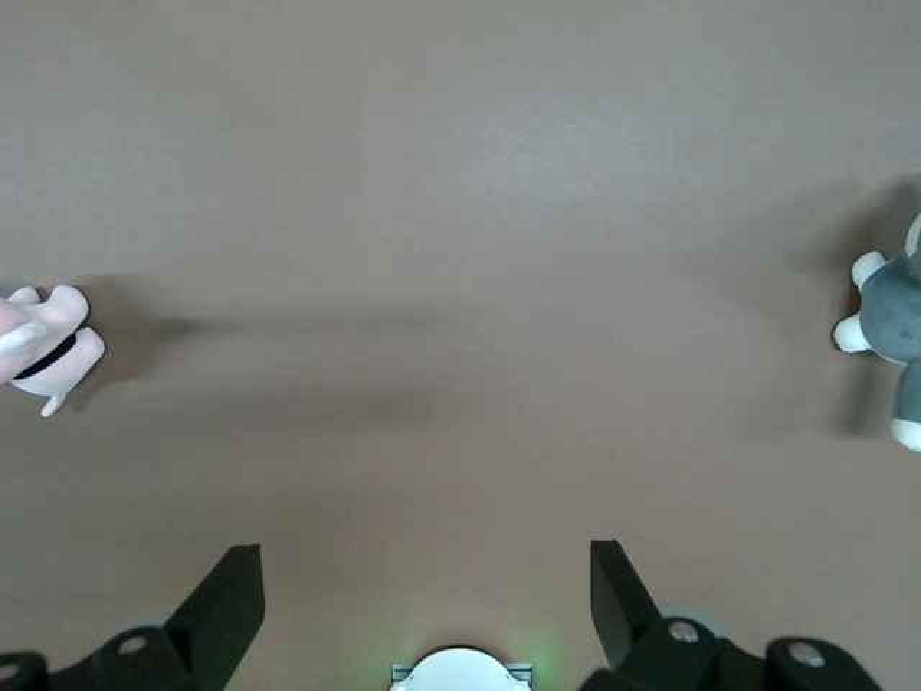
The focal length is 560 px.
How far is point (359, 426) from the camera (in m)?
0.660
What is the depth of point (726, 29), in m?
0.561
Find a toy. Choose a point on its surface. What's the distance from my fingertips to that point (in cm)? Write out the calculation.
Where the fingertips would meet: at (427, 550), depth ≈ 16.4 cm
Toy: at (49, 353), depth ≈ 57.7 cm
Forward = object depth − fingertip depth = 57.7 − 16.4 = 41.3 cm
Right of the fingertips ≈ -42.3 cm
Down from the fingertips ≈ -5.4 cm
Total distance = √(forward² + right² + down²) = √(41.3² + (-42.3)² + (-5.4)²) = 59.4 cm
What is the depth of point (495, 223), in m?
0.606
